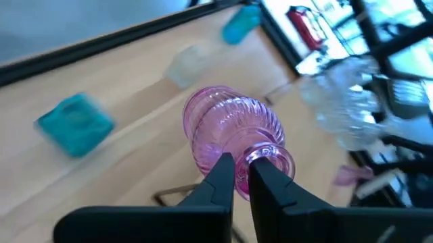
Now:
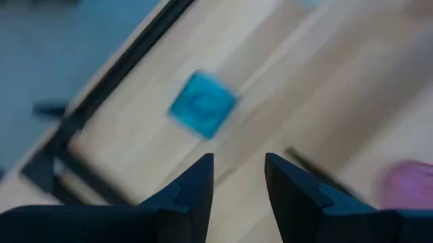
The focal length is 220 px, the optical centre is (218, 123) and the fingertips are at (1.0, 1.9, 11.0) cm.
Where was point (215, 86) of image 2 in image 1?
[91, 105]
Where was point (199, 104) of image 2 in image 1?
[73, 115]
